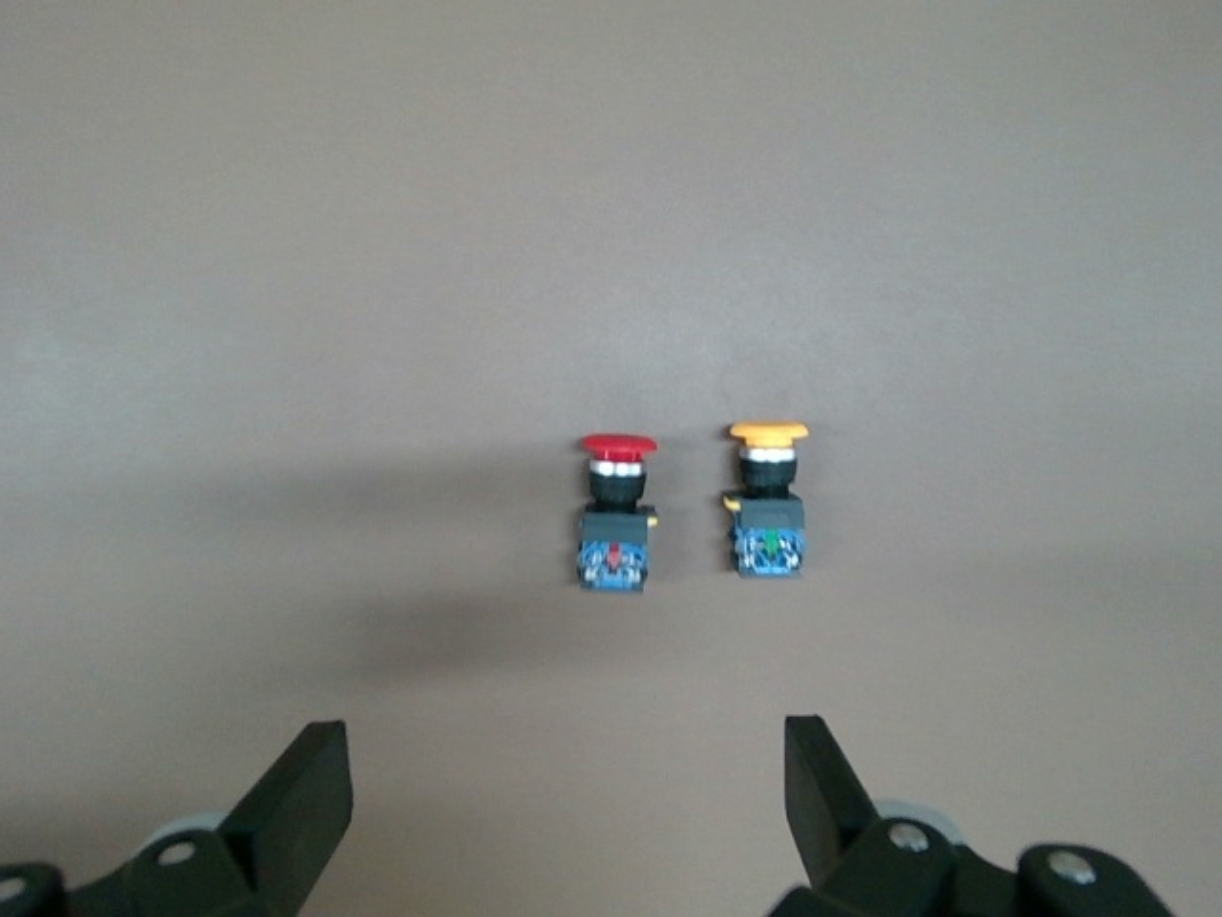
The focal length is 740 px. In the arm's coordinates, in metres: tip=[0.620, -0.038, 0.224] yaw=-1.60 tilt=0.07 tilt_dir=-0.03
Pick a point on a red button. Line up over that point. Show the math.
Red button: at (615, 518)
Spot straight below the gripper: (589, 562)
Error right in the image ≈ 0.012 m
Error up in the image ≈ 0.022 m
Image right, in the arm's axes = (cos(yaw), sin(yaw)) = (cos(-1.60), sin(-1.60)) = (-0.029, -1.000)
Image up, in the arm's axes = (-sin(yaw), cos(yaw)) = (1.000, -0.029)
Move = error right × image right + error up × image up = 0.012 × (-0.029, -1.000) + 0.022 × (1.000, -0.029) = (0.022, -0.013) m
Goal = tip + move = (0.620, -0.038) + (0.022, -0.013) = (0.642, -0.051) m
Distance to move = √(0.022² + (-0.013)²) = 0.026 m
Lined up already (within 0.02 m)? 0.026 ≥ 0.02, so no
